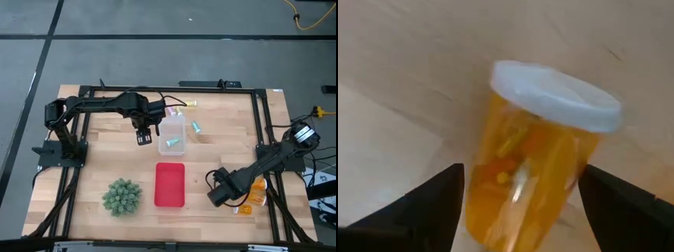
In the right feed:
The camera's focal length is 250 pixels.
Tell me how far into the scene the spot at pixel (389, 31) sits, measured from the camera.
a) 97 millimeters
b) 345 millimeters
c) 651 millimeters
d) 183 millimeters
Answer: a
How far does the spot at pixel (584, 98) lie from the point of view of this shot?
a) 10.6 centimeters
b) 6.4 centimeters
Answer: a
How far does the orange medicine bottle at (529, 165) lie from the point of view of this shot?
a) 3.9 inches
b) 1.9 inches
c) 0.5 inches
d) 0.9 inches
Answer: a
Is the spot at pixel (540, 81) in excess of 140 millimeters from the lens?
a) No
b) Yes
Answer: a
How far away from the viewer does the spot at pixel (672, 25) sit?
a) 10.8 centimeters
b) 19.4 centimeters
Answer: a
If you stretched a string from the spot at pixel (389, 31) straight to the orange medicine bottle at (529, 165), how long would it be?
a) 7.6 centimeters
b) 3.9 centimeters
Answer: a
